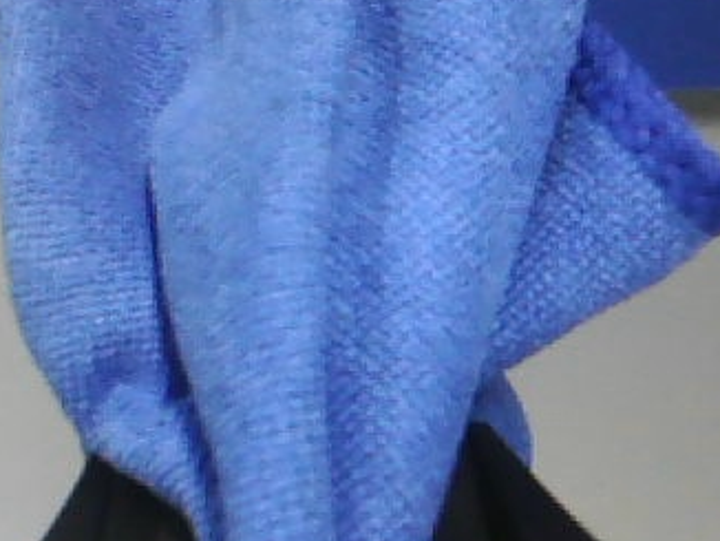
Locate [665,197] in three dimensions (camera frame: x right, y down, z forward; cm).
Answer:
(3.3, -0.8, 12.1)

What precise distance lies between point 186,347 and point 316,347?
0.014 m

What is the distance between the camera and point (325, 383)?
10.2 cm

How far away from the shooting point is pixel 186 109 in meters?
0.121

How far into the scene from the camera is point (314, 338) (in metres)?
0.103

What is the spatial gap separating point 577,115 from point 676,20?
1.242 metres

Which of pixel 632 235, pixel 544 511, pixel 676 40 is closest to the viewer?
pixel 544 511

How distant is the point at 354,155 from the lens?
4.38 inches

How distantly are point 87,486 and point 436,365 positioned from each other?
0.034m

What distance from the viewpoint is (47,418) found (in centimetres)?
118.3

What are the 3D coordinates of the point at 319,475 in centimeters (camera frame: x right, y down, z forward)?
(-0.4, 1.7, 9.5)

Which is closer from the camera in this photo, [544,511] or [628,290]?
[544,511]

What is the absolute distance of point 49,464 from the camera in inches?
45.57

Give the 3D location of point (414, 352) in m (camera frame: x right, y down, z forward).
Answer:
(0.005, 0.008, 0.105)

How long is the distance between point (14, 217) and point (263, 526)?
0.048 meters

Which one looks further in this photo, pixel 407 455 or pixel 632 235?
pixel 632 235

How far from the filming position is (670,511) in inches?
45.67

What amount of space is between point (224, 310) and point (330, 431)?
1.6 centimetres

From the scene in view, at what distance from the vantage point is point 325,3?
0.377 ft

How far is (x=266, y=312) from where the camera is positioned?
10.3cm

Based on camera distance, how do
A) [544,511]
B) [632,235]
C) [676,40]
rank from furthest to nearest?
1. [676,40]
2. [632,235]
3. [544,511]

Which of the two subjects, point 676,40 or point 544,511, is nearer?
point 544,511

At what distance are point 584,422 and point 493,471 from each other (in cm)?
113.9
